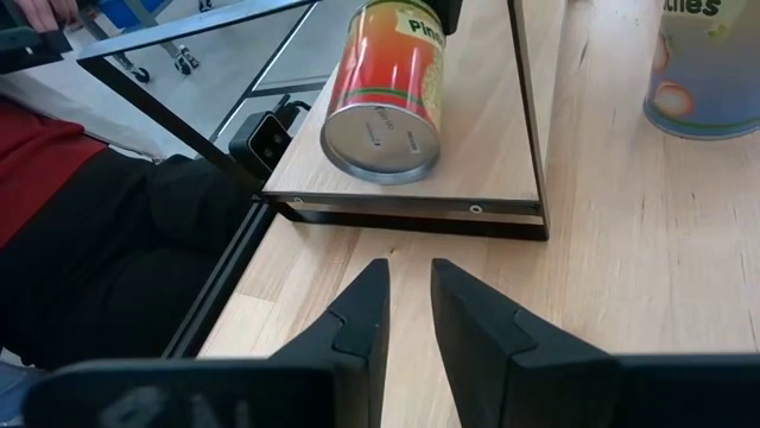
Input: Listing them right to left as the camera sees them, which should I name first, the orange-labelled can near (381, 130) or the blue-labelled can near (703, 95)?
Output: the blue-labelled can
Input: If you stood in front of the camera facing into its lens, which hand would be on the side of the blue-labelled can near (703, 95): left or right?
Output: left
